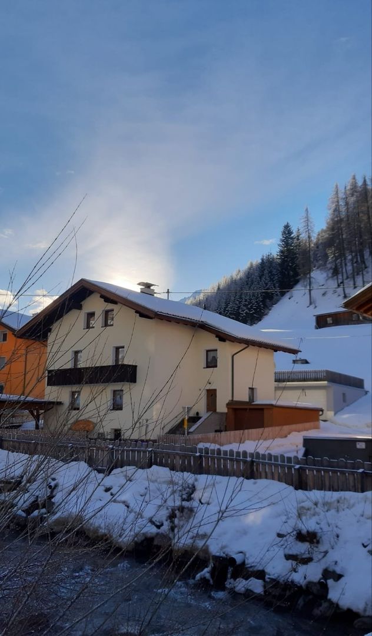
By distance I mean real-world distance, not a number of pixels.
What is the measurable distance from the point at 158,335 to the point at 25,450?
38.5ft

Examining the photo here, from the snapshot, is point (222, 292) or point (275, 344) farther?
point (275, 344)

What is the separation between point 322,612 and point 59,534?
735 cm

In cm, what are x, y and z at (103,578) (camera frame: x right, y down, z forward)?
(-95, 301, 544)

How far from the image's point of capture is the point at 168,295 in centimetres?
664

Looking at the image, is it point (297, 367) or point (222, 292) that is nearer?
point (222, 292)

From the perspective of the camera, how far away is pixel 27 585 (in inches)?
130

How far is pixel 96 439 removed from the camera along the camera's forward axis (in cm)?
613

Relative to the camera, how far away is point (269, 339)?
95.2ft

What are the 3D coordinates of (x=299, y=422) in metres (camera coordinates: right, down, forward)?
(6.87, 6.34, 28.53)

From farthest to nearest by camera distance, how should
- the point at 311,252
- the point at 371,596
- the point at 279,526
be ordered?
the point at 311,252
the point at 279,526
the point at 371,596

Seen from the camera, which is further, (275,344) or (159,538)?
(275,344)

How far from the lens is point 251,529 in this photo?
414 inches

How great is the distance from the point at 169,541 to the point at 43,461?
124 cm

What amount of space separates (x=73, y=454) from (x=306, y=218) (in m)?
78.3

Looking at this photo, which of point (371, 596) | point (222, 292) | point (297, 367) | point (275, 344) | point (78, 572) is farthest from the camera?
point (297, 367)

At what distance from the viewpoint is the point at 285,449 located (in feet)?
69.8

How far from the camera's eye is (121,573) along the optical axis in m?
5.96

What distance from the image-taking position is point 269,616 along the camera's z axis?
867cm

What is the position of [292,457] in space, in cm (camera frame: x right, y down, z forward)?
(273, 358, 1203)

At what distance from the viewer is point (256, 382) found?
29.1 m

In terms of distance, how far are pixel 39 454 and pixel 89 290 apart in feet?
76.0

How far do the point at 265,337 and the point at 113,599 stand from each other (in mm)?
22733
